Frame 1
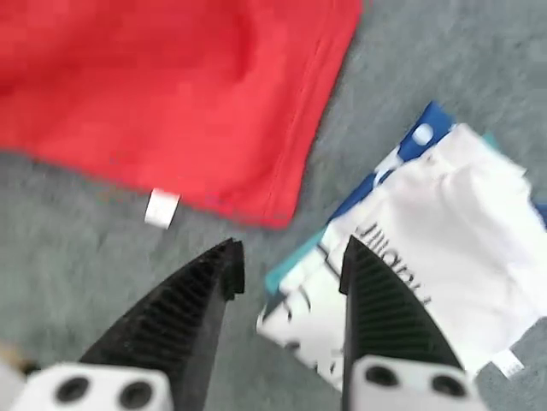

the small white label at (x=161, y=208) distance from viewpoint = 22.6 cm
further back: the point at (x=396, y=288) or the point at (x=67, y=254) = the point at (x=67, y=254)
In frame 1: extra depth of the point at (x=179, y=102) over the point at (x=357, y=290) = 10.8 cm
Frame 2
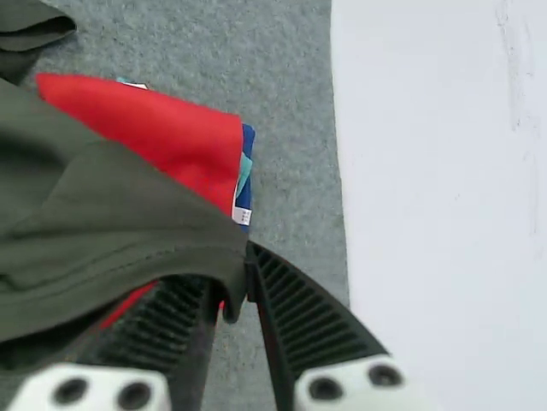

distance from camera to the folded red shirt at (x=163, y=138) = 28.9 cm
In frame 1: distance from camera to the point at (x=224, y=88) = 22.0 cm
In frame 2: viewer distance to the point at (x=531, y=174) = 38.1 cm
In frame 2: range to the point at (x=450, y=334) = 43.0 cm
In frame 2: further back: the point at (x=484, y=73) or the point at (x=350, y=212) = the point at (x=350, y=212)
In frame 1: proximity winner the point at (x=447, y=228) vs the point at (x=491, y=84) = the point at (x=447, y=228)
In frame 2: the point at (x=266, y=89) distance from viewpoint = 48.3 cm
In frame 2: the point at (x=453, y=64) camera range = 44.1 cm
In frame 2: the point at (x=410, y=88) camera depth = 47.7 cm
